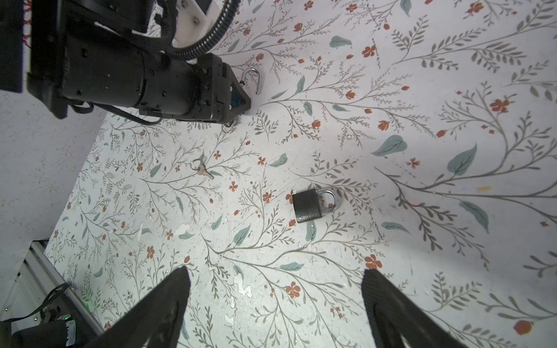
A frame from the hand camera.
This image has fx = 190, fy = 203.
Which side edge of the image does the key at (202, 172) fail to be nearer to than the black steel-shackled padlock, right or left? Answer in JSON.
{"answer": "right"}
To carry something from the black steel-shackled padlock over to the key at (202, 172), which direction in the camera image does the arm travel, right or left? Answer in JSON.
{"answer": "left"}
Pulled directly away from the camera, would the black steel-shackled padlock lead the way ahead of the key at (202, 172)? Answer in JSON.
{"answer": "no"}
If the key at (202, 172) were put where the black steel-shackled padlock is and the black steel-shackled padlock where the key at (202, 172) is, would the black steel-shackled padlock be moving toward the camera? Answer in JSON.
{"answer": "no"}
